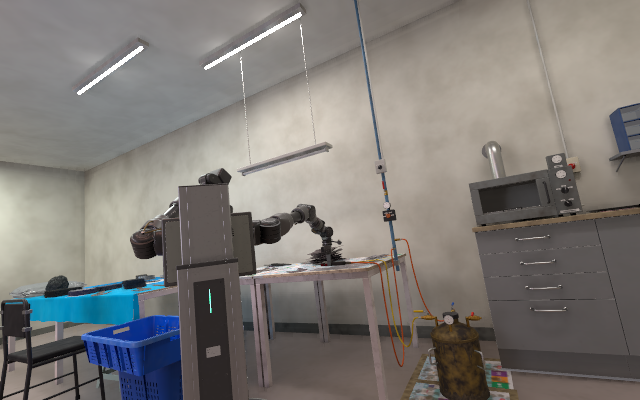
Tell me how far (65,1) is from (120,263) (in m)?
4.101

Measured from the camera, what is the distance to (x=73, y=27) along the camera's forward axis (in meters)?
2.408

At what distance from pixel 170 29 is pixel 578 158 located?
3417 millimetres

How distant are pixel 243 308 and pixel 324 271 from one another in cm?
220.4

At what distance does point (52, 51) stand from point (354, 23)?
2.738m

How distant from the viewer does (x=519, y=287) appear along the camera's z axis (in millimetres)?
1783

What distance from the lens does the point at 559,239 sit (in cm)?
170.6

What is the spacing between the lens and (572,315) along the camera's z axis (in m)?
1.655

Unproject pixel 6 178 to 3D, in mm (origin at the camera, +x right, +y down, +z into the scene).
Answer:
(-5192, -356, 4878)

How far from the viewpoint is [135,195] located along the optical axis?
492.7cm

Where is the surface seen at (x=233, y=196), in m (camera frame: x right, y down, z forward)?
(-1.122, -0.045, 3.821)

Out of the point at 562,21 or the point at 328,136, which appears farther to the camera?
the point at 328,136

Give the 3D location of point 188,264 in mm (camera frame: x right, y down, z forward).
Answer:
(-470, 231, 1053)

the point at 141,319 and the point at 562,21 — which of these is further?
the point at 562,21

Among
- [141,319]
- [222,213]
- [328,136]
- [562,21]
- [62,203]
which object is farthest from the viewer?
[62,203]

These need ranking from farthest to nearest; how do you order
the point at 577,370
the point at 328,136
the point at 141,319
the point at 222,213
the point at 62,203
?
the point at 62,203 > the point at 328,136 > the point at 141,319 > the point at 577,370 > the point at 222,213

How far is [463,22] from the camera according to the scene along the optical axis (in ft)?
8.525

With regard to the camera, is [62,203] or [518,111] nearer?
[518,111]

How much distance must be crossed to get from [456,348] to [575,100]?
6.604 ft

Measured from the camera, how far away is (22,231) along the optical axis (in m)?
4.932

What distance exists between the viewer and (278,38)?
111.22 inches

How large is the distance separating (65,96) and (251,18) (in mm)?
2445

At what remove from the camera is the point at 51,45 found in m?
2.567
